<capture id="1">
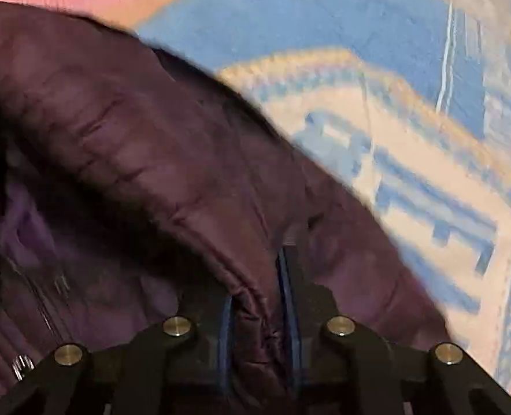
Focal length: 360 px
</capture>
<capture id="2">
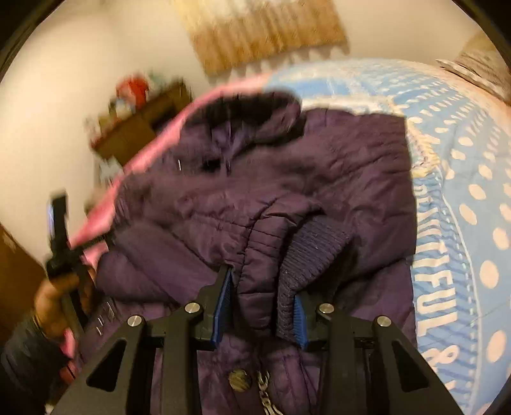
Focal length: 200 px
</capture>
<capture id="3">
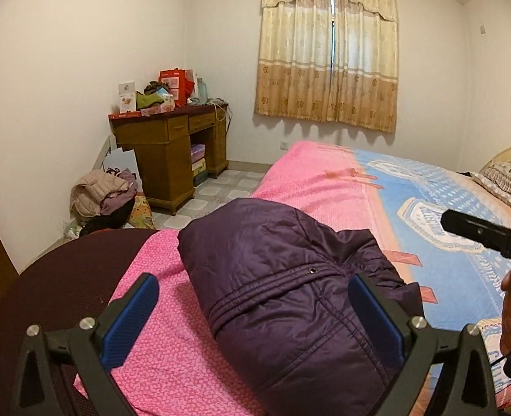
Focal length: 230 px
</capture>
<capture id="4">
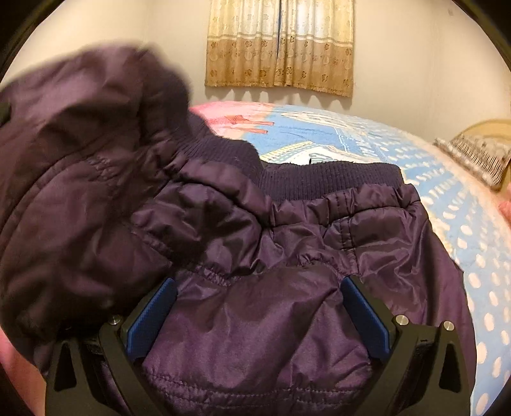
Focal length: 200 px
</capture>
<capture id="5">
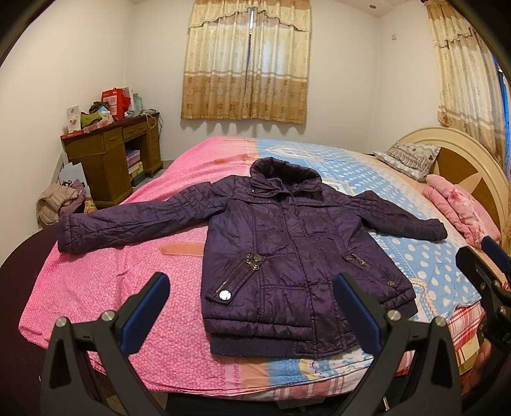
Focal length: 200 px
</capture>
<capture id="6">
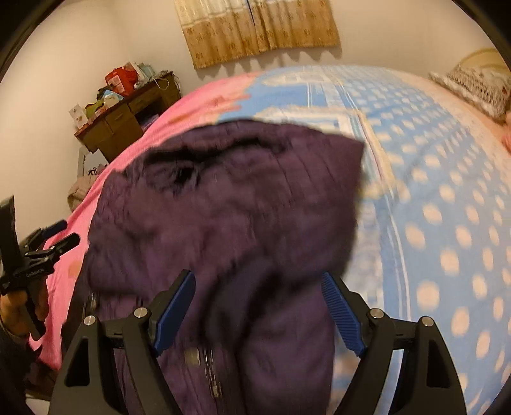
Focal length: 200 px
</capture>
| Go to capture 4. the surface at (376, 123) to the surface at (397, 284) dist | 109.1 cm |
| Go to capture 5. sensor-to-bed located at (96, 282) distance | 25.8 cm |
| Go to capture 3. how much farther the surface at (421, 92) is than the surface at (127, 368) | 137.7 cm |
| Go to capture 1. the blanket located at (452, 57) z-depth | 29.0 cm |
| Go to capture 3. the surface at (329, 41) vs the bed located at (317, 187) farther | the surface at (329, 41) |
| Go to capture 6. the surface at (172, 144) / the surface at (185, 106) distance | 48.5 cm |
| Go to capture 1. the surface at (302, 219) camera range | 15.1 cm |
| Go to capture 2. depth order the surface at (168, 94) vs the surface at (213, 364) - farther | the surface at (168, 94) |
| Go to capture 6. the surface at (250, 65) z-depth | 146.2 cm |
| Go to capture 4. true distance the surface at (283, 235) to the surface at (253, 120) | 53.1 cm |
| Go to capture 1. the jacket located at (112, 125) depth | 11.0 cm |
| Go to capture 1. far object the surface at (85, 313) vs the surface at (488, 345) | the surface at (488, 345) |
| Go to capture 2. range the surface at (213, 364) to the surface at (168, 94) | 209.2 cm |
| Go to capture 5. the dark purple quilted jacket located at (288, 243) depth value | 37.0 cm |
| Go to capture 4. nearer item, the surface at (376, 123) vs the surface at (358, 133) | the surface at (358, 133) |
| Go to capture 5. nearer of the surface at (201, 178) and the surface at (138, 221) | the surface at (138, 221) |
